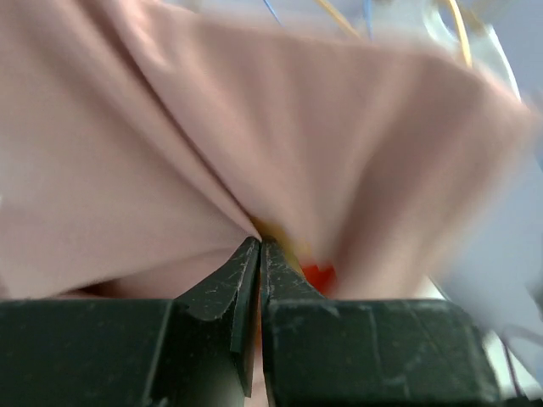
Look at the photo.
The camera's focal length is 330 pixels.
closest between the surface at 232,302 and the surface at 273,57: surface at 232,302
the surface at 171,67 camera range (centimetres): 13.8
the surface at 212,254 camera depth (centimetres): 16.6
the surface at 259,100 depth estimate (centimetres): 14.7
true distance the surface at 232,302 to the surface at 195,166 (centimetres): 8.7
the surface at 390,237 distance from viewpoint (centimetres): 15.3
